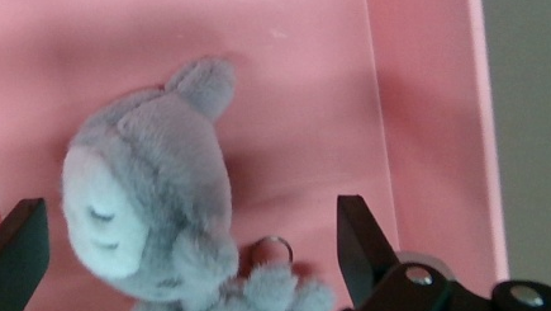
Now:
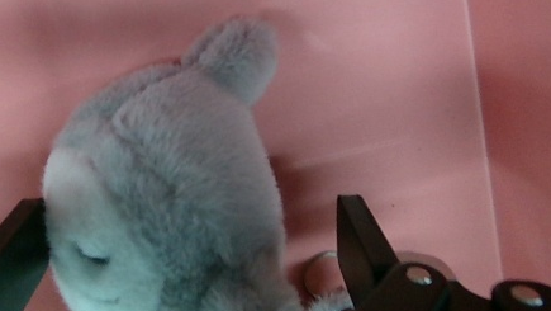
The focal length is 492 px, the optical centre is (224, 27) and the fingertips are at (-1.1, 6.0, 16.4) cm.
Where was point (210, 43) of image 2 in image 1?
[186, 76]
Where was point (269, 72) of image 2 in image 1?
[227, 97]
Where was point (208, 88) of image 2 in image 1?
[183, 107]
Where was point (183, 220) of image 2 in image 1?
[163, 190]
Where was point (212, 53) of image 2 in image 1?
[187, 83]
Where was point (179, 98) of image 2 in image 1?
[163, 112]
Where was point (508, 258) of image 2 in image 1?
[403, 225]
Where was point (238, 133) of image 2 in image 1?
[203, 138]
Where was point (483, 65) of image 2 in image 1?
[381, 80]
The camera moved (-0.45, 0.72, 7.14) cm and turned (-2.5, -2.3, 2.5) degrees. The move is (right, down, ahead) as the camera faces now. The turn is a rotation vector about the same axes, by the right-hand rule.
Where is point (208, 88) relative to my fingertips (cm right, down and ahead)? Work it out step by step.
Match in image 1: (183, 107)
Lens distortion: small
Corrected for the turn = (183, 107) rotated by (2.5, 2.3, -2.5) degrees = (206, 86)
Parallax in x = 206 - 208 = -2 px, too small to triangulate
Estimated depth ~ 15.6 cm
Right of the camera = (x - centre x) * depth / focal length = (208 - 224) * 15.6 / 492 = -0.5 cm
Down from the camera = (y - centre y) * depth / focal length = (88 - 27) * 15.6 / 492 = 1.9 cm
From the fingertips = (right, down, depth) - fingertips = (-0.5, 1.9, 15.6) - (-1.1, 6.0, 16.4) = (0.6, -4.1, -0.8) cm
Would closing now pinch that exact spot? no
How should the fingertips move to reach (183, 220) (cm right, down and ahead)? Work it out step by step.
Match in image 1: (163, 190)
Lens distortion: small
Corrected for the turn = (163, 190) rotated by (2.5, 2.3, -2.5) degrees = (190, 168)
Parallax in y = 168 - 220 = -52 px
Pixels from centre = 168 - 27 = 141 px
Depth = (focal length * move down - pixels from centre * move ahead) / parallax = (492 * 0.72 - 141 * 7.14) / (-52) = (354.24 - 1006.74) / (-52) = -652.5 / (-52) = 12.5 cm
Right of the camera = (x - centre x) * depth / focal length = (183 - 224) * 12.5 / 492 = -1.0 cm
Down from the camera = (y - centre y) * depth / focal length = (220 - 27) * 12.5 / 492 = 4.9 cm
From the fingertips = (right, down, depth) - fingertips = (-1.0, 4.9, 12.5) - (-1.1, 6.0, 16.4) = (0.1, -1.1, -3.9) cm
Would closing now pinch that exact spot? maybe
